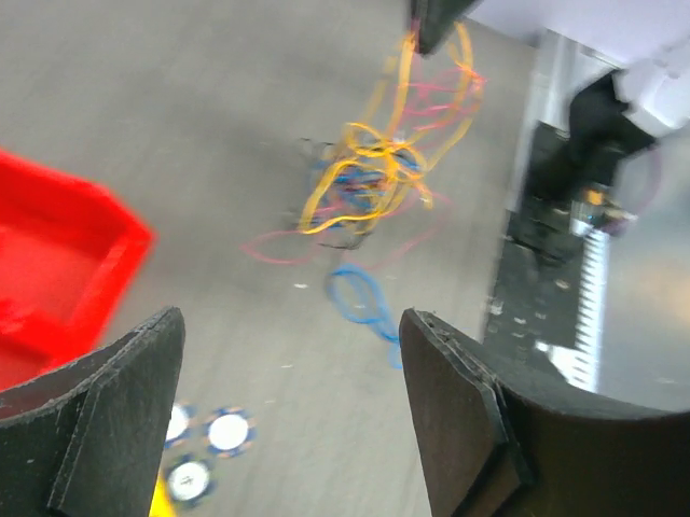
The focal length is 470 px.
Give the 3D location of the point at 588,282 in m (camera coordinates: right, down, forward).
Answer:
(0.278, 0.028, 0.557)

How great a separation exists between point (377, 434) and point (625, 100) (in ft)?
1.28

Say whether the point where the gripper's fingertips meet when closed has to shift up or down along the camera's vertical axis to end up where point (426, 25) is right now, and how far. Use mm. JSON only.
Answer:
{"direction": "up", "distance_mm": 145}

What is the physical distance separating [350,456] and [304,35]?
0.51 metres

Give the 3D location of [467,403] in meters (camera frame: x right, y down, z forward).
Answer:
(0.024, 0.029, 0.095)

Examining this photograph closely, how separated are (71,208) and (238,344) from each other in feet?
0.62

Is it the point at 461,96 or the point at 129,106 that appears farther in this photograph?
the point at 461,96

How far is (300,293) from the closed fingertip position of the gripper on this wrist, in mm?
310

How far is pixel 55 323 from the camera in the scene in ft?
1.07

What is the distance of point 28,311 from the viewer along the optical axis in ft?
1.01

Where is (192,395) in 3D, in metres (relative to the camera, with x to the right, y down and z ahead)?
(-0.131, 0.118, 0.390)

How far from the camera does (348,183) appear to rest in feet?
1.69

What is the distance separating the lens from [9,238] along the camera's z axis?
39.8 cm

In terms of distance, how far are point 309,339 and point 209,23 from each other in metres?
0.42

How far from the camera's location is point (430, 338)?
118 millimetres

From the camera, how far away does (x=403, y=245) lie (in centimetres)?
51.3

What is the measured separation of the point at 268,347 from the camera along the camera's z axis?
1.396 feet

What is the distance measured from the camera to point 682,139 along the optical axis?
0.72 meters

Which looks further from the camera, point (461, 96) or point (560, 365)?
point (461, 96)

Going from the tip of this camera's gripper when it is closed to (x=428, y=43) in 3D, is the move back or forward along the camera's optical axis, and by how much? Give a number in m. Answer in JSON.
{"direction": "forward", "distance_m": 0.113}

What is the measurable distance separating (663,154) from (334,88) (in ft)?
1.58

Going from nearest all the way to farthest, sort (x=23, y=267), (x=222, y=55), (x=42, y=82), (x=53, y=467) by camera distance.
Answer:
(x=53, y=467)
(x=23, y=267)
(x=42, y=82)
(x=222, y=55)

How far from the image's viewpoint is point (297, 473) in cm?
38.8

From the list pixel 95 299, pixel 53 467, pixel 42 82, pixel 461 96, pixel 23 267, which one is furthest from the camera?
pixel 461 96

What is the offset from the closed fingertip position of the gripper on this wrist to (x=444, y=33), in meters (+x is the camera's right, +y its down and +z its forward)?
(0.071, -0.144, 0.116)

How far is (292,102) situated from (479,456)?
526 millimetres

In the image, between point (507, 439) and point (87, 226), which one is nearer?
point (507, 439)
